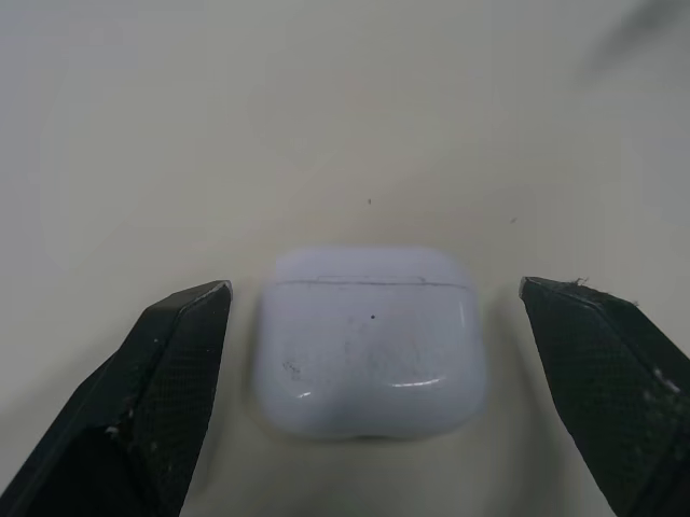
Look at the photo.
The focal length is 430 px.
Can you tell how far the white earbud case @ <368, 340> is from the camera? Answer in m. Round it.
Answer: Around 0.08 metres.
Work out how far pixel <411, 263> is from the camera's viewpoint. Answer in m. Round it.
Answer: The depth is 0.10 metres.
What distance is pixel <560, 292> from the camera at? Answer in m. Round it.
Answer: It's 0.08 metres away.
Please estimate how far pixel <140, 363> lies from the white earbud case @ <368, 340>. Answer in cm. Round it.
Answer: I get 4 centimetres.
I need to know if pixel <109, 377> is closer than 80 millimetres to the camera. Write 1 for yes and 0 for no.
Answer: 1
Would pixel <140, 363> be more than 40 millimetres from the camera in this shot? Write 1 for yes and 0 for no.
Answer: 1
